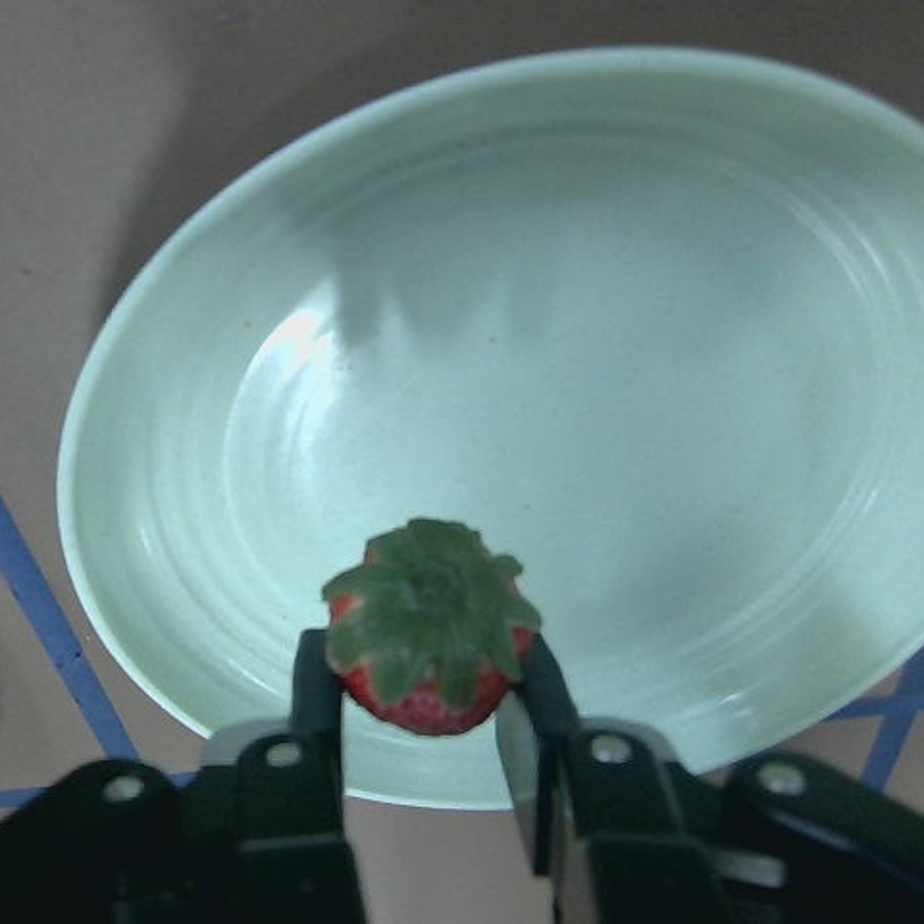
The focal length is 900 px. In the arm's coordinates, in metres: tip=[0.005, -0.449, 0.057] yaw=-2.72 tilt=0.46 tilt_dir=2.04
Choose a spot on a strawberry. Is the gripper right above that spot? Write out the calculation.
Strawberry: pixel (432, 626)
Going straight down, the gripper lands at: (409, 488)
Error right in the image ≈ 0.000 m
Error up in the image ≈ 0.024 m (as if seen from straight overhead; perspective puts the point's pixel below the landing spot)
Image right, in the arm's axes = (cos(yaw), sin(yaw)) = (cos(-2.72), sin(-2.72)) = (-0.912, -0.409)
Image up, in the arm's axes = (-sin(yaw), cos(yaw)) = (0.409, -0.912)
Move = error right * image right + error up * image up = 0.000 * (-0.912, -0.409) + 0.024 * (0.409, -0.912) = (0.010, -0.022) m
New position = tip + move = (0.005, -0.449) + (0.010, -0.022) = (0.015, -0.471) m
Length of the move = sqrt(0.010^2 + (-0.022)^2) = 0.024 m
Lined up (within 0.02 m)? 0.024 >= 0.02, so no
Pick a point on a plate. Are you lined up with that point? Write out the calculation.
Plate: pixel (611, 308)
Going straight down, the gripper lands at: (409, 488)
Error right in the image ≈ 0.038 m
Error up in the image ≈ 0.044 m
Image right, in the arm's axes = (cos(yaw), sin(yaw)) = (cos(-2.72), sin(-2.72)) = (-0.912, -0.409)
Image up, in the arm's axes = (-sin(yaw), cos(yaw)) = (0.409, -0.912)
Move = error right * image right + error up * image up = 0.038 * (-0.912, -0.409) + 0.044 * (0.409, -0.912) = (-0.017, -0.056) m
New position = tip + move = (0.005, -0.449) + (-0.017, -0.056) = (-0.012, -0.505) m
Length of the move = sqrt((-0.017)^2 + (-0.056)^2) = 0.059 m
Lined up (within 0.02 m)? 0.059 >= 0.02, so no
